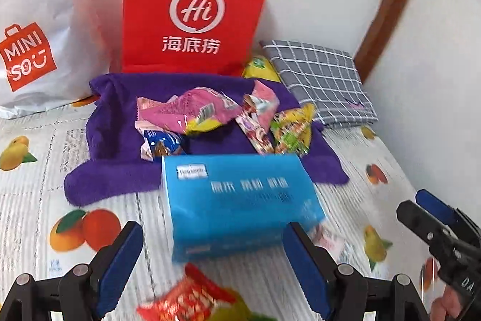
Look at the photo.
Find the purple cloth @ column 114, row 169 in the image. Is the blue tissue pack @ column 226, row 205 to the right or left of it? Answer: Right
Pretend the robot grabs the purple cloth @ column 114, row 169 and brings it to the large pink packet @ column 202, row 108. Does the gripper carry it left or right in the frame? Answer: Right
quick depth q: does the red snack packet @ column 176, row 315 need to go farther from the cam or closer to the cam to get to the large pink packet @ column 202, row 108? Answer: Farther
